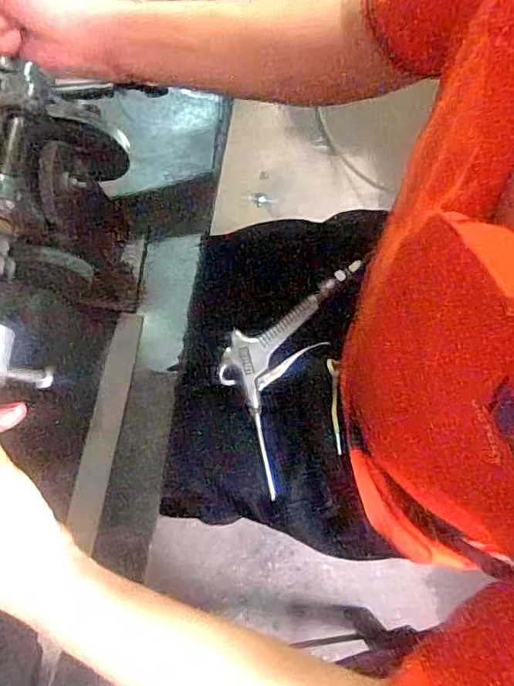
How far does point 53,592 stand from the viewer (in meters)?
0.27

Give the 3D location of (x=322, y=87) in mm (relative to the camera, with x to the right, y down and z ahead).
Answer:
(53, -206, 444)

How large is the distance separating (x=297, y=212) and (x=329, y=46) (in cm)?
79.2

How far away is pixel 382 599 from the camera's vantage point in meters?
0.95

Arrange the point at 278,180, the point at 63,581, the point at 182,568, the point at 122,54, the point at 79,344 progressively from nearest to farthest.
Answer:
the point at 63,581, the point at 122,54, the point at 79,344, the point at 182,568, the point at 278,180

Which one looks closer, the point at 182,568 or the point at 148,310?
the point at 148,310

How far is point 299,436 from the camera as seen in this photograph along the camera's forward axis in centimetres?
56.1

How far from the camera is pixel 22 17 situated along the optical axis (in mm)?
379

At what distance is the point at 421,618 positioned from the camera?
0.93m

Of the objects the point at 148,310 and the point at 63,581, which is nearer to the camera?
the point at 63,581

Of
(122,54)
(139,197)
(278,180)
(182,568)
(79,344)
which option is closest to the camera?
(122,54)

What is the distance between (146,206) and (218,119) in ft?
0.40

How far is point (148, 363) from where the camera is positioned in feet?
1.51

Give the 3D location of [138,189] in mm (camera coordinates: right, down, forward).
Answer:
(-108, -140, 502)

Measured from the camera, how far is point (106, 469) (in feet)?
1.43

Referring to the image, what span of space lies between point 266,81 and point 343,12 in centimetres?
7.5

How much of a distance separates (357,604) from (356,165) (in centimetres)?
88.9

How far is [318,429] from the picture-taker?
1.852ft

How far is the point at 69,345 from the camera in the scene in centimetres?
45.0

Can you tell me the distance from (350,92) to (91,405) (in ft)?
1.08

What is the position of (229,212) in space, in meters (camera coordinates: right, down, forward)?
(-0.060, -0.285, 1.203)

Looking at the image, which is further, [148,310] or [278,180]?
[278,180]
